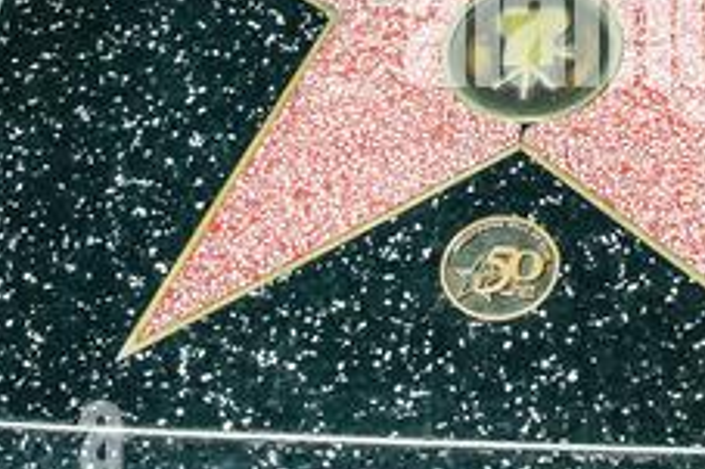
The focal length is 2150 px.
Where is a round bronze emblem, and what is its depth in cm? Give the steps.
Location: (532, 51)
Endpoints: (448, 66), (619, 32)
Apparent size = sqrt((619 - 448)**2 + (66 - 32)**2) = 174 px
True size ~ 14.5 cm
Distance from the camera = focal length * true size / apparent size = 2150 * 14.5 / 174 = 179.2 cm
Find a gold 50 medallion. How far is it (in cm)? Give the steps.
Location: (501, 268)
Endpoints: (442, 284), (557, 253)
Apparent size = sqrt((557 - 442)**2 + (284 - 253)**2) = 119 px
True size ~ 9.4 cm
Distance from the camera = focal length * true size / apparent size = 2150 * 9.4 / 119 = 169.8 cm
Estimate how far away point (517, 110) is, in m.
1.77
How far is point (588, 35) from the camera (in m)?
1.80
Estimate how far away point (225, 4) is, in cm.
185.5
